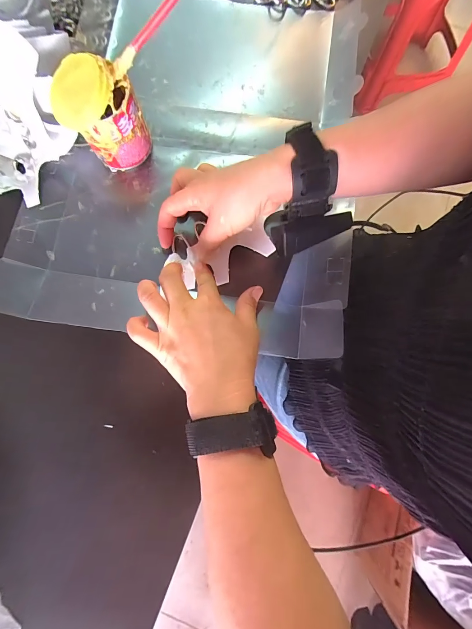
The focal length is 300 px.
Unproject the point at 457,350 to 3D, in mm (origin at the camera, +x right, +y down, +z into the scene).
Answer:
(100, 16, 137)

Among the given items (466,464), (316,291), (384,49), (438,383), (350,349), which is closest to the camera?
(466,464)

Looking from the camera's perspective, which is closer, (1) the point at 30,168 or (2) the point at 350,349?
(2) the point at 350,349

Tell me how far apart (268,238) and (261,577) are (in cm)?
27.1

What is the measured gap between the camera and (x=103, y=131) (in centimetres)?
28.5

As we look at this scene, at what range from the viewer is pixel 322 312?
30.1 centimetres

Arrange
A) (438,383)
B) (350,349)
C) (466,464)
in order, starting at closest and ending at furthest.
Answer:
(466,464), (438,383), (350,349)

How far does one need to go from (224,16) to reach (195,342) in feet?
1.396

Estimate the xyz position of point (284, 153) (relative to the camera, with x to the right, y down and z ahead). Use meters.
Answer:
(0.038, -0.126, 0.238)

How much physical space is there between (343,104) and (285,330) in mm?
270

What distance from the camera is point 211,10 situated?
38.5 cm

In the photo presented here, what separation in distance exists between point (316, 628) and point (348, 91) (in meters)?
0.466

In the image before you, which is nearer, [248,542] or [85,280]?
[248,542]

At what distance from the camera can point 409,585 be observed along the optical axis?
0.655m

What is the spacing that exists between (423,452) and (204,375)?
5.45 inches

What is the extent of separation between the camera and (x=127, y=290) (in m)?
0.314

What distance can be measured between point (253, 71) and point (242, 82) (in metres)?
0.020

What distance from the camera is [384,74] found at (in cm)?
109.3

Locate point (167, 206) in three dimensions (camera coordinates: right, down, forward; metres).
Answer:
(-0.066, -0.104, 0.293)

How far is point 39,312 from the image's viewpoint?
30.0 cm

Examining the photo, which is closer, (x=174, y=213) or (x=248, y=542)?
(x=248, y=542)

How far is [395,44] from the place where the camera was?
103.3 cm

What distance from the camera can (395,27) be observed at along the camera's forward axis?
98.4cm
